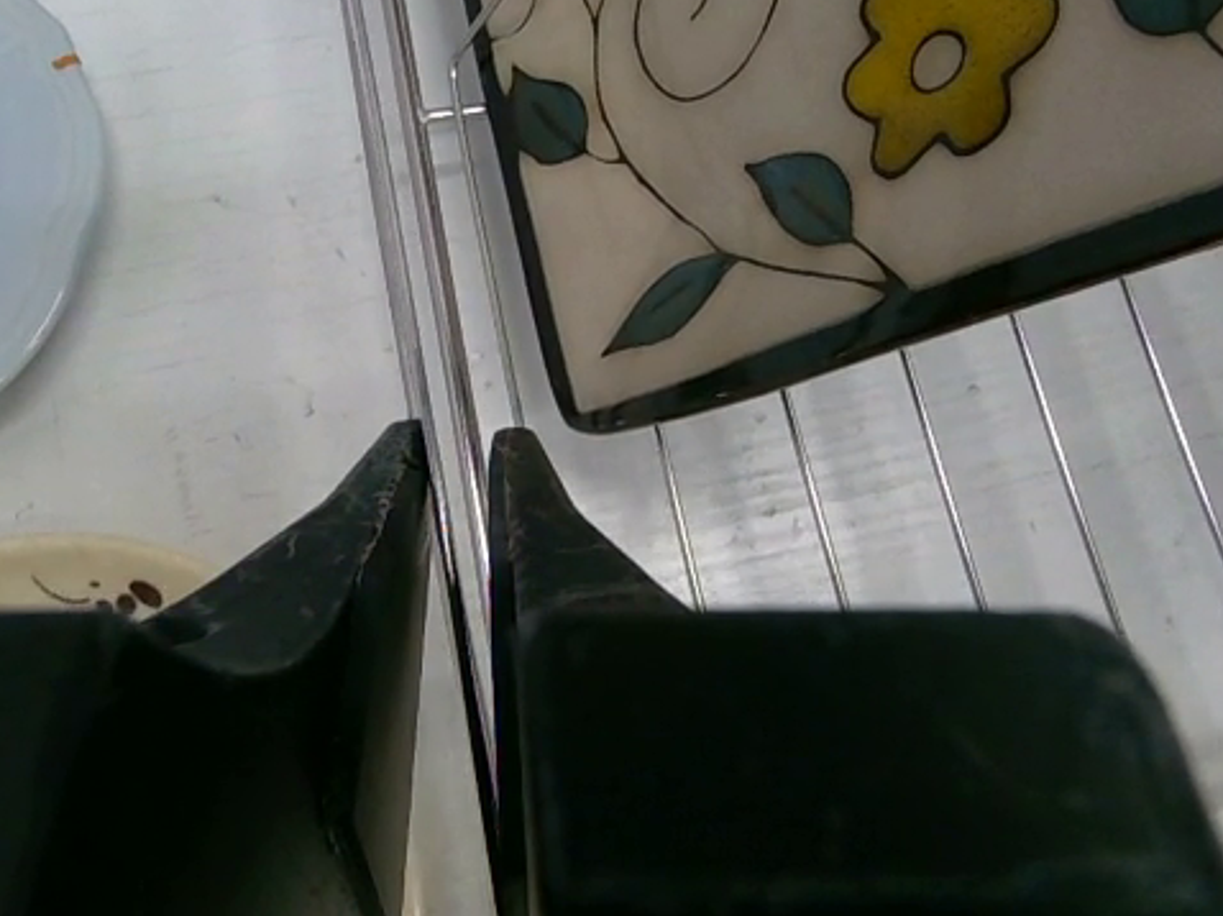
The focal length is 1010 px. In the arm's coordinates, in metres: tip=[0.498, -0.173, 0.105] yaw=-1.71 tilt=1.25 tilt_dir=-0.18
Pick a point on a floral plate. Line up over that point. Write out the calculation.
Floral plate: pixel (917, 21)
Going straight down, the gripper lands at: (447, 545)
Error right in the image ≈ 0.063 m
Error up in the image ≈ 0.056 m
Image right, in the arm's axes = (cos(yaw), sin(yaw)) = (cos(-1.71), sin(-1.71)) = (-0.139, -0.990)
Image up, in the arm's axes = (-sin(yaw), cos(yaw)) = (0.990, -0.139)
Move = error right × image right + error up × image up = 0.063 × (-0.139, -0.990) + 0.056 × (0.990, -0.139) = (0.047, -0.070) m
Target = tip + move = (0.498, -0.173) + (0.047, -0.070) = (0.545, -0.243) m
Distance to move = √(0.047² + (-0.070)²) = 0.084 m
Lined up to begin with (within 0.02 m)? 0.084 ≥ 0.02, so no
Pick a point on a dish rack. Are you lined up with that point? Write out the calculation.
Dish rack: pixel (1116, 454)
Going straight down, the gripper lands at: (447, 545)
Error right in the image ≈ 0.167 m
Error up in the image ≈ 0.023 m
Image right, in the arm's axes = (cos(yaw), sin(yaw)) = (cos(-1.71), sin(-1.71)) = (-0.139, -0.990)
Image up, in the arm's axes = (-sin(yaw), cos(yaw)) = (0.990, -0.139)
Move = error right × image right + error up × image up = 0.167 × (-0.139, -0.990) + 0.023 × (0.990, -0.139) = (0.000, -0.169) m
Target = tip + move = (0.498, -0.173) + (0.000, -0.169) = (0.498, -0.342) m
Distance to move = √(0.000² + (-0.169)²) = 0.169 m
Lined up (within 0.02 m)? 0.169 ≥ 0.02, so no
